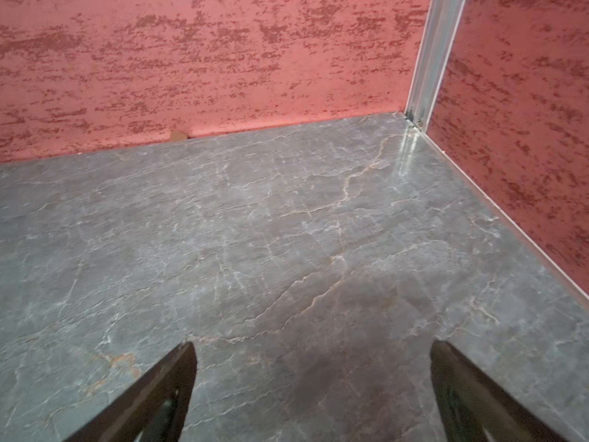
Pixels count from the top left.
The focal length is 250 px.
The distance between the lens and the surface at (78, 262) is twenty-five centimetres.
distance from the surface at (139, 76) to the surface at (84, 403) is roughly thirty-six centimetres
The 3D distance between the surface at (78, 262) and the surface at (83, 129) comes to twenty-five centimetres.
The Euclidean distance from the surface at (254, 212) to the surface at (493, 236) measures twenty-four centimetres.
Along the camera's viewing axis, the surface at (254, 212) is twenty-eight centimetres out.
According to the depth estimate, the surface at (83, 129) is forty centimetres from the camera.
